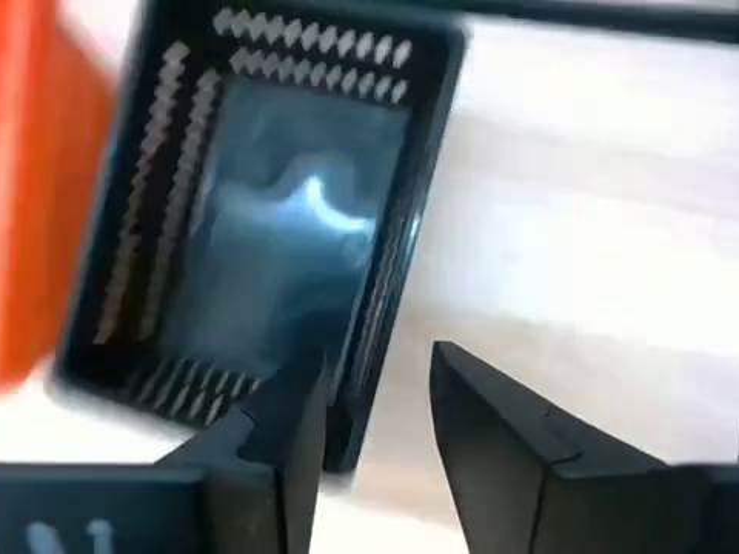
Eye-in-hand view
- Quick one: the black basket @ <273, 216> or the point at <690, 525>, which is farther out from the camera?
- The black basket @ <273, 216>.
